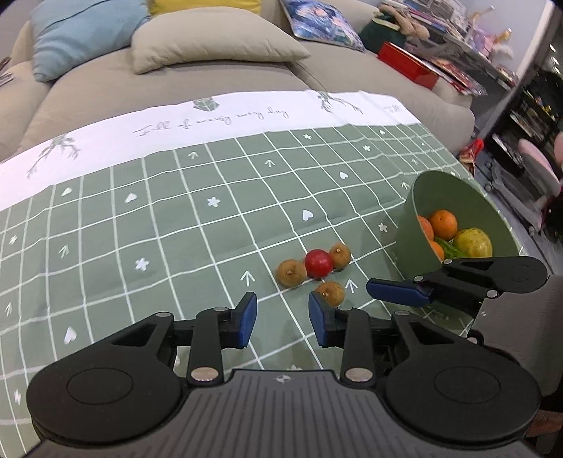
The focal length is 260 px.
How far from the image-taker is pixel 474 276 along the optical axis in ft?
0.455

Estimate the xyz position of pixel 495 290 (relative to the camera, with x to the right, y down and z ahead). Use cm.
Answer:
(12.9, 3.4, 11.7)

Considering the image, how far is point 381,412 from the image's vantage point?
0.149 feet

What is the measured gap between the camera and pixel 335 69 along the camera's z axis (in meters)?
0.669

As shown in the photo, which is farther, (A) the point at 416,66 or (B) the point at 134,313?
(A) the point at 416,66

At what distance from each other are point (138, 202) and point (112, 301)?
0.124 m

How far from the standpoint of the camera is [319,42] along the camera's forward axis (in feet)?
2.688

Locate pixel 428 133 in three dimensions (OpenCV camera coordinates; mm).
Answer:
(361, -252, 543)

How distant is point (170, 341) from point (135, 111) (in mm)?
460

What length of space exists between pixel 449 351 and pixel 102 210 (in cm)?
33.4

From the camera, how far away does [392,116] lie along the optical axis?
55.2 cm

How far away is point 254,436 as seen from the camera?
0.134ft

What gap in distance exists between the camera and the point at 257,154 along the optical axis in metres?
0.361

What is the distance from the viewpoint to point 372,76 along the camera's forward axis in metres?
0.716

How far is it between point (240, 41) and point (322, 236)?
1.758 feet

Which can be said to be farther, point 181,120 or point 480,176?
point 480,176

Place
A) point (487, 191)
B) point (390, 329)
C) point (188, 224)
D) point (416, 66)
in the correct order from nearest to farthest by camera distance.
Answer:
point (390, 329) < point (188, 224) < point (416, 66) < point (487, 191)
